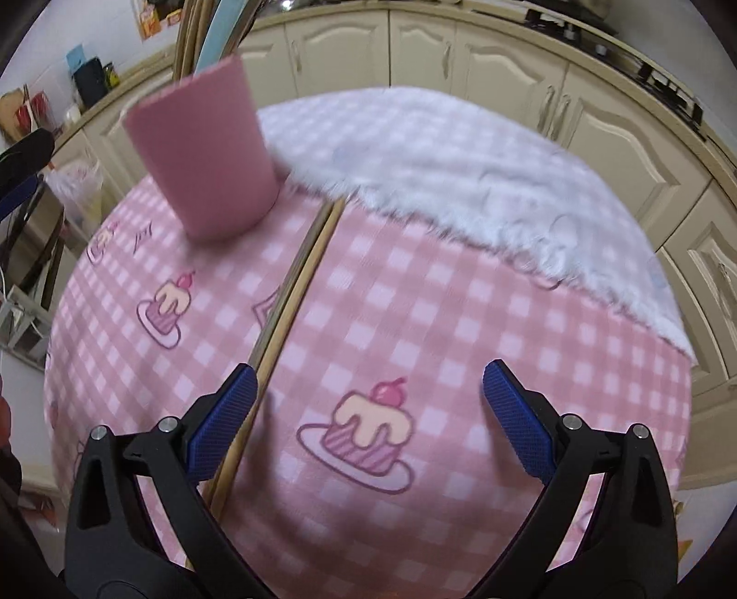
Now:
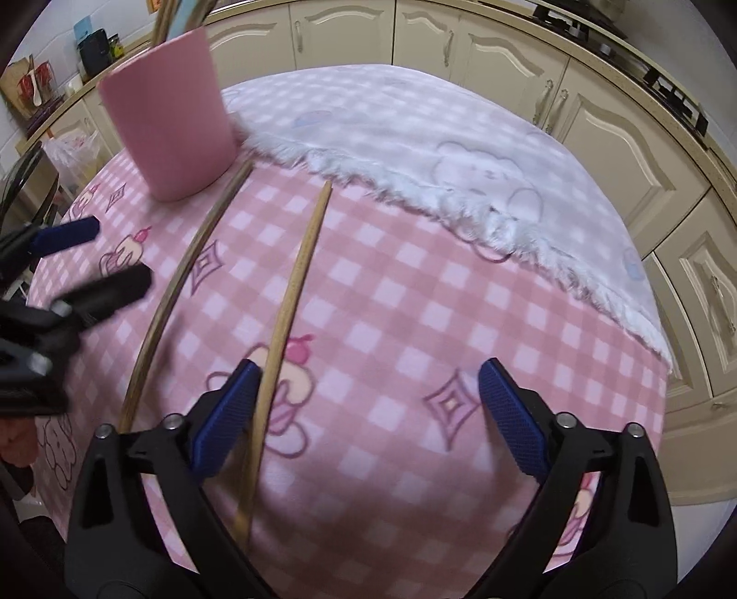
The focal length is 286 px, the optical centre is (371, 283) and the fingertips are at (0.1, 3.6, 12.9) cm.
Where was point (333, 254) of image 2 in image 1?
[408, 294]
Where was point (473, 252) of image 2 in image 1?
[530, 281]
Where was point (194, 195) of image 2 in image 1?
[240, 236]
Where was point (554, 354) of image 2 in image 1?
[603, 366]
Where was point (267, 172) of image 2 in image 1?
[320, 210]
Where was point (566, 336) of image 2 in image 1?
[610, 348]
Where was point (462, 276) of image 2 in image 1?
[525, 306]
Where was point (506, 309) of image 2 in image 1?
[563, 332]
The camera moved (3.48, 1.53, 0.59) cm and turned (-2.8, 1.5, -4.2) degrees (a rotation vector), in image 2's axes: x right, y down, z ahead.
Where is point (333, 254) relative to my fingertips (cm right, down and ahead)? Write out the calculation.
In image 1: (408, 294)
Lens distortion: small
Without the rotation = (408, 294) rotated by (2.8, -1.5, 4.2) degrees = (400, 282)
Shift in x = 400 - 333 = 67 px
Pixels from centre = 400 - 371 = 29 px
Depth = (focal length · move right - pixels from centre · move ahead) / shift = (286 · 3.48 - 29 · 0.59) / 67 = (995.28 - 17.11) / 67 = 978.17 / 67 = 14.6 cm
Right of the camera = (x - centre x) · depth / focal length = (333 - 371) · 14.6 / 286 = -1.9 cm
Down from the camera = (y - centre y) · depth / focal length = (254 - 283) · 14.6 / 286 = -1.5 cm
Offset = (right, down, depth) - fingertips = (-1.9, -1.5, 14.6) - (0.1, 3.6, 12.9) = (-2.0, -5.1, 1.7) cm
If I closed now, would that point be between the fingertips? no
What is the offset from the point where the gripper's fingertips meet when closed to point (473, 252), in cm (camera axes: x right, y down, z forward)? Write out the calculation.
In image 1: (530, 281)
Lens distortion: too large to triangulate
Depth ≈ 14.4 cm
Right of the camera ≈ 5.4 cm
Down from the camera ≈ -1.7 cm
Offset = (right, down, depth) - fingertips = (5.4, -1.7, 14.4) - (0.1, 3.6, 12.9) = (5.3, -5.3, 1.5) cm
If I closed now, would that point be between the fingertips? no
